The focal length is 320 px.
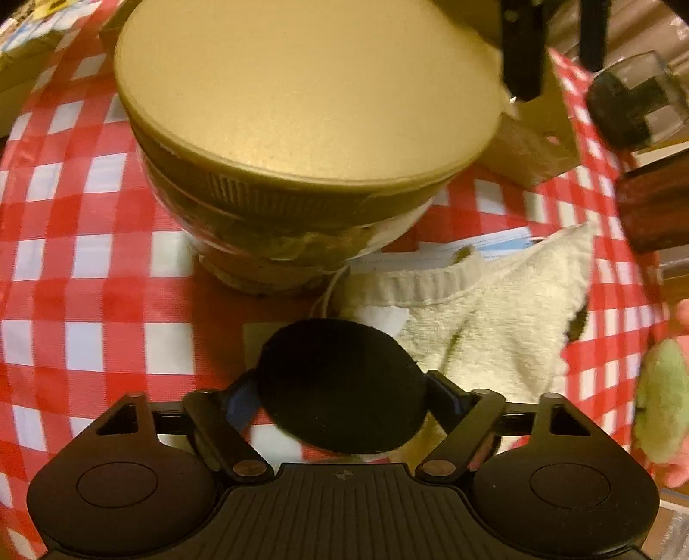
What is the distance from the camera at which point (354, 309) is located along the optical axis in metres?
0.144

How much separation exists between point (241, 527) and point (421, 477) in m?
0.035

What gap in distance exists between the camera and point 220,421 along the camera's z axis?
0.242 feet

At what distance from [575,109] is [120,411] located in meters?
0.504

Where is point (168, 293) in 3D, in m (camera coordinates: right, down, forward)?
(-0.083, -0.002, 0.137)

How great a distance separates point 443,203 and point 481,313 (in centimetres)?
8.4

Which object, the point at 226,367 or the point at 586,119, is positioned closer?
the point at 226,367

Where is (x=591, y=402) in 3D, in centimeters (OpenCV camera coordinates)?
(22.6, 9.6, 21.6)

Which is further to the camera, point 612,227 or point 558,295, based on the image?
point 612,227

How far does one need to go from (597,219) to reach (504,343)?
242 millimetres

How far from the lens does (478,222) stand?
20.3 cm

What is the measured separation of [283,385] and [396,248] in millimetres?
104

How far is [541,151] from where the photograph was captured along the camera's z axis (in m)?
0.183

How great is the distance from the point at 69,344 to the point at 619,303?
45.1 centimetres

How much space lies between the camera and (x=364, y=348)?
0.120 m

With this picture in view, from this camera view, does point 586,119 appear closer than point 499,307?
No

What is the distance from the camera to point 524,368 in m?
0.148

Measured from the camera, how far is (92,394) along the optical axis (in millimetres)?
118

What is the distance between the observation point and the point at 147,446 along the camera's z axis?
2.23 inches

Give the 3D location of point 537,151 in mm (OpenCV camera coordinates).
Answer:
(140, -105, 184)

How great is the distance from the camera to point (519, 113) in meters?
0.226

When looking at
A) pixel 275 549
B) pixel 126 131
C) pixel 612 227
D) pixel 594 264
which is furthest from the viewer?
pixel 612 227

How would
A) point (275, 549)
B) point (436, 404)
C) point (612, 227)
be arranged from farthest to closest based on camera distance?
point (612, 227) > point (436, 404) > point (275, 549)
